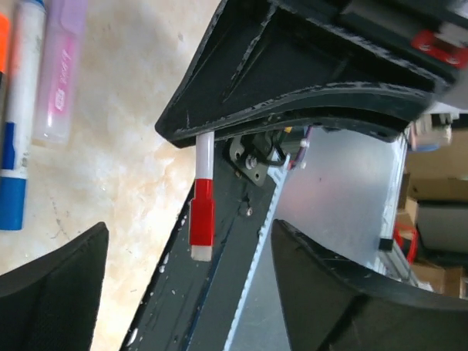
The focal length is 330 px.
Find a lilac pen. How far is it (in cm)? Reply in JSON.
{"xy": [65, 25], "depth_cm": 21.3}
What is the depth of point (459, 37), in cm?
11.9
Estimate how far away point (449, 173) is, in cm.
333.8
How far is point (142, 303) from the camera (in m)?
0.276
